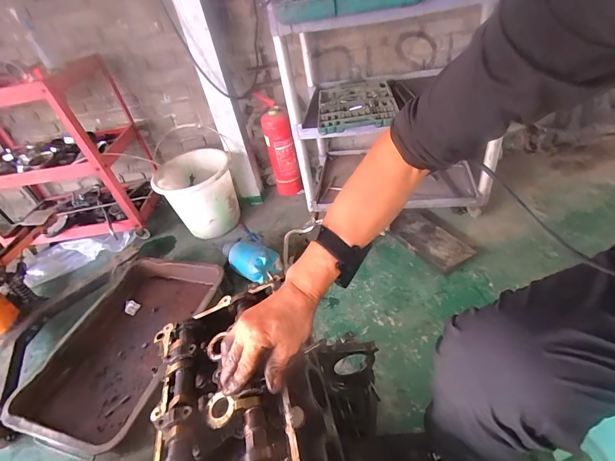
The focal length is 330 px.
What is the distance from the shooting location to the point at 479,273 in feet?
3.69

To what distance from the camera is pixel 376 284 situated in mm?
1134

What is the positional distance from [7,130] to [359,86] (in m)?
1.52

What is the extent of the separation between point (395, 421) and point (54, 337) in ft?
3.47

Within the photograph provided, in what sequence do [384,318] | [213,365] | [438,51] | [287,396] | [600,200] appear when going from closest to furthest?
1. [287,396]
2. [213,365]
3. [384,318]
4. [600,200]
5. [438,51]

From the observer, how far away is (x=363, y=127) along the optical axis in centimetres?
111.3

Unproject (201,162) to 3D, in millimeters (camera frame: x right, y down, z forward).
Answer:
(-454, -293, 1412)

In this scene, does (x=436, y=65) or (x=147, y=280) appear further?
(x=436, y=65)

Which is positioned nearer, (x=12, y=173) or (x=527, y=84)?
(x=527, y=84)

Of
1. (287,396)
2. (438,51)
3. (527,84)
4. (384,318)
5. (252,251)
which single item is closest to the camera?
(527,84)

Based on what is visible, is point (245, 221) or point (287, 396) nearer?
point (287, 396)

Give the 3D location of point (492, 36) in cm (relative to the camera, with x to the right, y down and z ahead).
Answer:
(13.6, -14.2, 24.1)

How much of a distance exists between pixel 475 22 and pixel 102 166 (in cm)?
160.3

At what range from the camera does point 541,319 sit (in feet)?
0.86

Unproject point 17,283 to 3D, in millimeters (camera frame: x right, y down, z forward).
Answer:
(-980, 180, 1112)

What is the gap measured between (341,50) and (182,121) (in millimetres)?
773

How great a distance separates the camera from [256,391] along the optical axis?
0.37 metres

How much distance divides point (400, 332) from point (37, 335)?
112.4 centimetres

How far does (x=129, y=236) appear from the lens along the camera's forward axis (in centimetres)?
149.1

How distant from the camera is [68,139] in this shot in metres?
1.35

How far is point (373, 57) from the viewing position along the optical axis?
147.0 centimetres

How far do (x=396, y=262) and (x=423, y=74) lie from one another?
0.80 metres

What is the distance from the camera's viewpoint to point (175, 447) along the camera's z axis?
0.36m
